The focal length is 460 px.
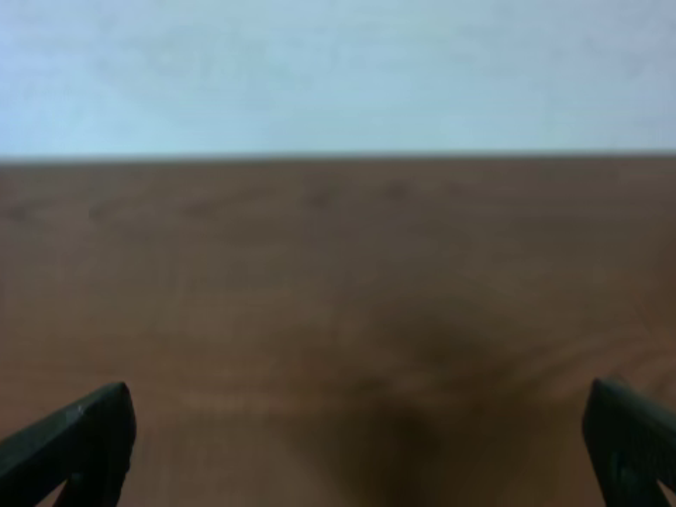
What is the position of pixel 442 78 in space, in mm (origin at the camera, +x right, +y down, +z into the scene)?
(123, -204, 524)

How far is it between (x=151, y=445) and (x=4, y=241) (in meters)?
0.301

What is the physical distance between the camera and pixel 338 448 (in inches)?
12.58

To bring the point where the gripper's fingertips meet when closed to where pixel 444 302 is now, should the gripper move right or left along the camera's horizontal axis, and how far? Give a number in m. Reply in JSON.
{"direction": "right", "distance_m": 0.094}

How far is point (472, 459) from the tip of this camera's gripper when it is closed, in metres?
0.258

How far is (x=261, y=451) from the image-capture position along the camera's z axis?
0.319 metres

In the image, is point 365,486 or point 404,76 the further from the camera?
point 404,76

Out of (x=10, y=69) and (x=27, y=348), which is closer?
(x=27, y=348)

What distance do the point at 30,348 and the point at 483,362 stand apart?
371mm

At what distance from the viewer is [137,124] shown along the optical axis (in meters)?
0.555

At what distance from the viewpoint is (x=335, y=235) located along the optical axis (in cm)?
48.1

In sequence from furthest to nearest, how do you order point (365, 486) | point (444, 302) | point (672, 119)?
point (672, 119) → point (444, 302) → point (365, 486)

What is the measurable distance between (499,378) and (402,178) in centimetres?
28.1

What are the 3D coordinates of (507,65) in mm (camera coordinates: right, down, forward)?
(196, -217, 516)

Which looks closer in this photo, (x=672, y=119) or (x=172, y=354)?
(x=172, y=354)

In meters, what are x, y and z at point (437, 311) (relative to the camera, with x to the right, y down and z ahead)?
(0.090, 0.052, 0.407)

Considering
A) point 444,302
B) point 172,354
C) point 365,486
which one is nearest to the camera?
point 365,486

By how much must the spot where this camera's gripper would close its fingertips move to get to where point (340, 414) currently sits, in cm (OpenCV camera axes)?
(-0.1, 8.4, 24.2)

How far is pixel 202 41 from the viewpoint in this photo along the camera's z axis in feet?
1.605

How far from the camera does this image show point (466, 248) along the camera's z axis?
466mm

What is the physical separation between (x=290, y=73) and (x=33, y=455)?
50.2 centimetres

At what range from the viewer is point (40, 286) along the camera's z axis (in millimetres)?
433

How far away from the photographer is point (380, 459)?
31.3 cm

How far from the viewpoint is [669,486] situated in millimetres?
66

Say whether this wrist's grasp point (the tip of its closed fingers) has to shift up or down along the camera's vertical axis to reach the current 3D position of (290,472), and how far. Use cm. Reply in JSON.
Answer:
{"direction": "down", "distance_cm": 11.3}

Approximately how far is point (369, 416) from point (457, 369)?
0.081m

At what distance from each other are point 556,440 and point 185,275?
34.5cm
